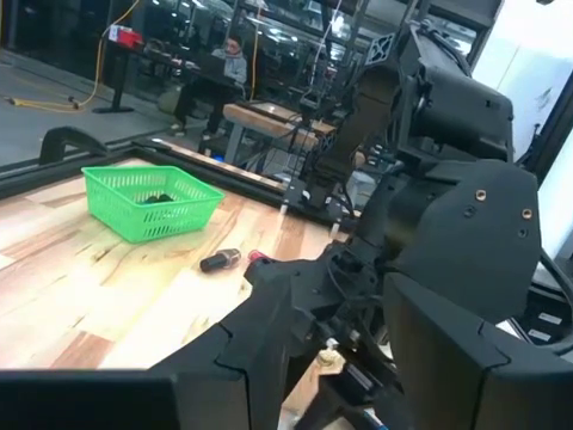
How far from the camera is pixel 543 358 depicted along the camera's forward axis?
0.189 ft

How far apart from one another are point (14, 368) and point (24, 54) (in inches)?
213.99

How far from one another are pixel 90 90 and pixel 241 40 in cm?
201.9

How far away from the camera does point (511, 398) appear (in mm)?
50

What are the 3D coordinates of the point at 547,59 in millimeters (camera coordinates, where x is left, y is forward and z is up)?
(-2334, 3315, 1396)

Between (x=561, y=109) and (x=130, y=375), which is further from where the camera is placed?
(x=561, y=109)

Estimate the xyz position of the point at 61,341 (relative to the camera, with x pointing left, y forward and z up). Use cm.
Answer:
(17.6, 30.8, -9.9)

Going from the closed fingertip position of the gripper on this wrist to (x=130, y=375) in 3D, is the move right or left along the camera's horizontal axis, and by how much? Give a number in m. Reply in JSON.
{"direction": "left", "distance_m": 0.030}

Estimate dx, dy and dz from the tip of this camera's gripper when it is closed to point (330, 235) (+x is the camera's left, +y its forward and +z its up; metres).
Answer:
(-0.065, 0.606, -0.019)

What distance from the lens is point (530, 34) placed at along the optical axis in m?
3.440

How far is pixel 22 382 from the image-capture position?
0.035 meters

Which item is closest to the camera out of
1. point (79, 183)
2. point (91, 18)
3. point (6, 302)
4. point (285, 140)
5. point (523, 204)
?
point (523, 204)

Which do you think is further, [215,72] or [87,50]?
[87,50]

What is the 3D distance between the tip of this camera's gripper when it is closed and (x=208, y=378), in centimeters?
7.2

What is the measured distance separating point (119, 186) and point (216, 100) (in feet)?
12.174

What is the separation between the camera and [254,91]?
3.758 meters

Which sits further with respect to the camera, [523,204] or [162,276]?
[162,276]

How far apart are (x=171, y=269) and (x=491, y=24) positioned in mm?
4259

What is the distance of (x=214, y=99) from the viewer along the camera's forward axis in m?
4.071

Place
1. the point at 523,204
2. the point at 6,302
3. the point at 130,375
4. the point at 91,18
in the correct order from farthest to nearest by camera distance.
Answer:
1. the point at 91,18
2. the point at 6,302
3. the point at 523,204
4. the point at 130,375

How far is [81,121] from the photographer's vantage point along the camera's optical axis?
3.656m

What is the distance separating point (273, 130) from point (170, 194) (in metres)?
1.488

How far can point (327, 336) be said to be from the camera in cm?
21.8

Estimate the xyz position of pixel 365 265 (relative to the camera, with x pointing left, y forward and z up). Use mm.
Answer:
(-52, 249, -33)

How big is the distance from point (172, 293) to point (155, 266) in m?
0.050

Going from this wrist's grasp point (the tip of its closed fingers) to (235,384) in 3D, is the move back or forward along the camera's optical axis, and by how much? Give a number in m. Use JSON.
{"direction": "back", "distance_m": 0.057}

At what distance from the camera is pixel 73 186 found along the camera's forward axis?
560 mm
